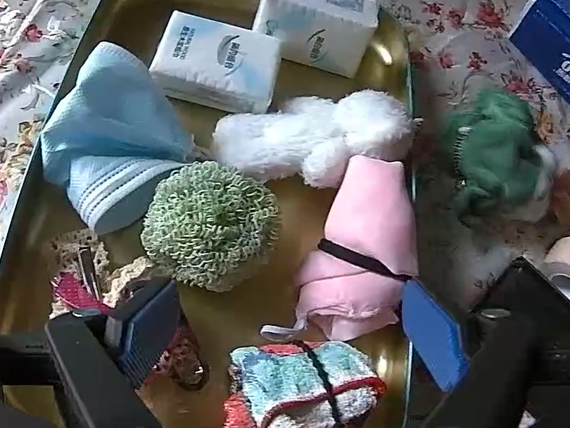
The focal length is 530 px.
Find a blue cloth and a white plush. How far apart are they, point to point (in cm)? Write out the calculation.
Blue cloth: at (112, 139), depth ~ 24.7 cm
White plush: at (311, 139), depth ~ 28.4 cm
Offset in the image plane ~ 9.8 cm
Depth offset = 28.4 - 24.7 = 3.7 cm
Straight-line distance = sqrt(offset in the image plane**2 + depth offset**2) = sqrt(9.8**2 + 3.7**2) = 10.5 cm
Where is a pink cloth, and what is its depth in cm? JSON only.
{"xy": [350, 301], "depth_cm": 24.6}
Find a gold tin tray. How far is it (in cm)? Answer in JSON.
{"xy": [135, 9], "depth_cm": 34.1}
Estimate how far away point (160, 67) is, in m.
0.294
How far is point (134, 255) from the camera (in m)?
0.256
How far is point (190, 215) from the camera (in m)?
0.233
